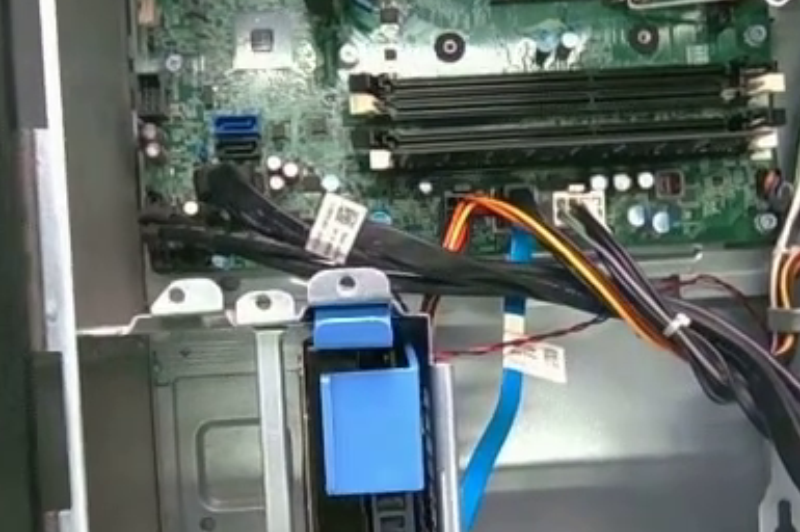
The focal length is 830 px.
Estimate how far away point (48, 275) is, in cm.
16.5
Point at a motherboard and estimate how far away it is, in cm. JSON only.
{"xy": [391, 17], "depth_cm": 31.6}
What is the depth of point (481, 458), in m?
0.27
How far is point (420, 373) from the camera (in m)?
0.19
